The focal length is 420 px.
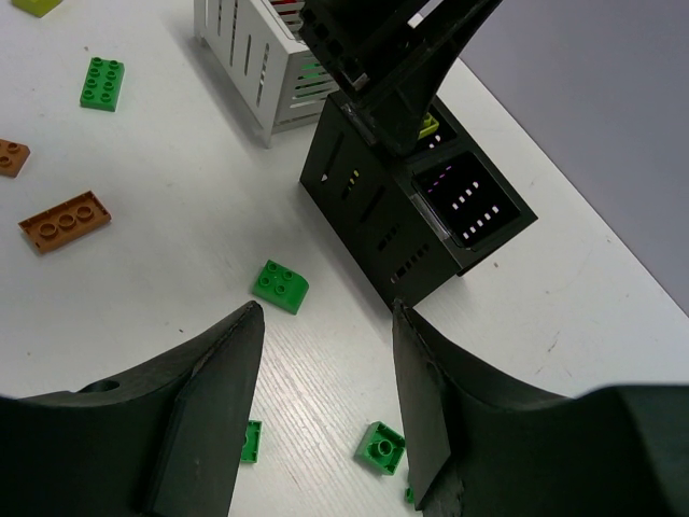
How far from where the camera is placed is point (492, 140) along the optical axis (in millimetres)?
602

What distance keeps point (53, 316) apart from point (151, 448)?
1.155 ft

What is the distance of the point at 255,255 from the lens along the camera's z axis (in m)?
0.42

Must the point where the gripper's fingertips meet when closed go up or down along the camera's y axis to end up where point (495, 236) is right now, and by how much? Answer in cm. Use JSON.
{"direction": "up", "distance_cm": 4.0}

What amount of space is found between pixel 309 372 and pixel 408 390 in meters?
0.29

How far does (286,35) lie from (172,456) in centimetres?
38.8

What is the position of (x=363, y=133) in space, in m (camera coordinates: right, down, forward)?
(0.015, -0.111, 0.355)

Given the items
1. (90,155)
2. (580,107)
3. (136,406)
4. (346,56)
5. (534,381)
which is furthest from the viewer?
(580,107)

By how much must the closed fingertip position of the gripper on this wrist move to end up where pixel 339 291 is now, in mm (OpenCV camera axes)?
(1, 11, 282)

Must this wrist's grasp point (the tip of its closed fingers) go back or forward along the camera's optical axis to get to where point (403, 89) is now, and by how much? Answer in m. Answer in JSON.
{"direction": "forward", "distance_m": 0.106}

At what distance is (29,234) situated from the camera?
358 mm

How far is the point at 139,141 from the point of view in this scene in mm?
436

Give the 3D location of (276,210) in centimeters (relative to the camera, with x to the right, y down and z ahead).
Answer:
(-7.3, -5.8, 44.9)

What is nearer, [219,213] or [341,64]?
[341,64]

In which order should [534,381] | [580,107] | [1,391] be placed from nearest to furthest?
[1,391] < [534,381] < [580,107]

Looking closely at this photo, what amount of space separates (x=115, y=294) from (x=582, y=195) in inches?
24.10

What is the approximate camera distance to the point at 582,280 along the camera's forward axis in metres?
0.54

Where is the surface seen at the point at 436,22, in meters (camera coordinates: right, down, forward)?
(0.048, -0.128, 0.220)

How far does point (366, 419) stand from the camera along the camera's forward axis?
1.262ft

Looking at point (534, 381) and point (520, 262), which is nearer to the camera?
point (534, 381)

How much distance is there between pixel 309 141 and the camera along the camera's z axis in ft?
1.65

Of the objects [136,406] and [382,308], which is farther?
[382,308]

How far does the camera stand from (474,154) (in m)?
0.38

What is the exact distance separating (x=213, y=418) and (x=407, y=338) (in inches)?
2.07

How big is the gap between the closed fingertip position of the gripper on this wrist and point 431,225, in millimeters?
205

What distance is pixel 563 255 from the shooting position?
0.55 meters

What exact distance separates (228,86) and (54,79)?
0.18 meters
